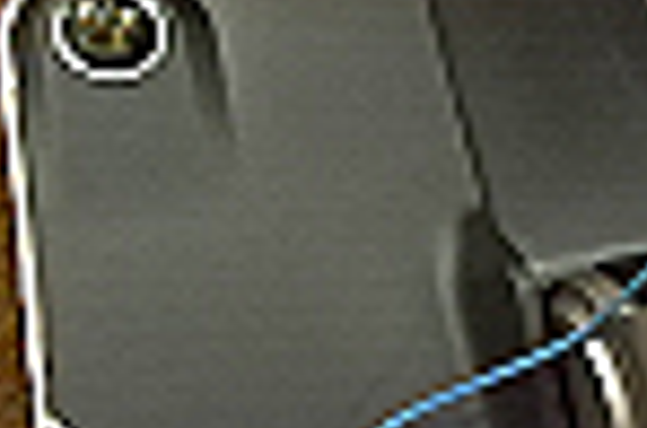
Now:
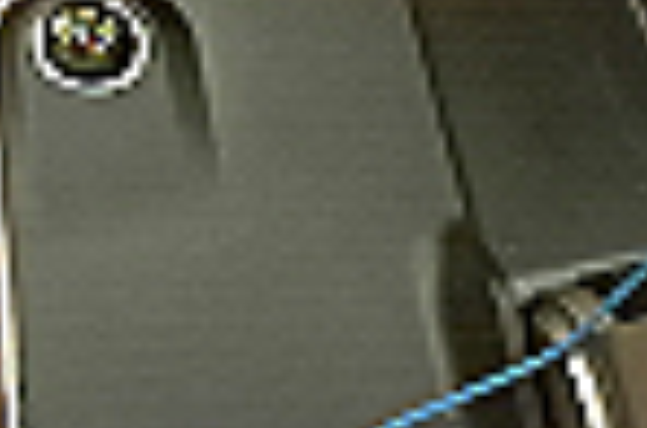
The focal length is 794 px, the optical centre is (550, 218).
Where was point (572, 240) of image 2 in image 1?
[590, 224]
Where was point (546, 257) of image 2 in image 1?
[564, 241]
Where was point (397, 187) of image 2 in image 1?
[415, 174]
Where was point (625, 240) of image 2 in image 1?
[642, 223]
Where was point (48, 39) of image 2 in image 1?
[67, 29]
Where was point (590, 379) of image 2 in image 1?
[607, 362]
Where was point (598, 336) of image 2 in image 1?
[616, 319]
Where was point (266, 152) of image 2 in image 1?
[286, 140]
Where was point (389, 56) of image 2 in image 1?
[406, 45]
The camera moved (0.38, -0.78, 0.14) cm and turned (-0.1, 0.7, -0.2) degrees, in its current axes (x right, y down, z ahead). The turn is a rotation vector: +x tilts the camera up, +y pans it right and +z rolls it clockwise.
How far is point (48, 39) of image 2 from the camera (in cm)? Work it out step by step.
In image 1: (67, 29)
Lens distortion: small
Without the rotation = (67, 29) rotated by (0.1, -0.7, 0.2) degrees = (54, 24)
Disparity in y = 24 − 39 = -15 px
Pixels from centre = 24 − 218 = -194 px
Depth = (focal length × move down − pixels from centre × move ahead) ÷ disparity = (794 × (-0.78) − (-194) × 0.14) ÷ (-15) = (-619.32 − (-27.16)) ÷ (-15) = -592.16 ÷ (-15) = 39.5 cm
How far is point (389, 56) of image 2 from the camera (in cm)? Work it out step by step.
In image 1: (406, 45)
Lens distortion: small
Without the rotation = (406, 45) rotated by (0.1, -0.7, 0.2) degrees = (397, 43)
Disparity in y = 43 − 56 = -13 px
Pixels from centre = 43 − 218 = -175 px
Depth = (focal length × move down − pixels from centre × move ahead) ÷ disparity = (794 × (-0.78) − (-175) × 0.14) ÷ (-13) = (-619.32 − (-24.5)) ÷ (-13) = -594.82 ÷ (-13) = 45.8 cm
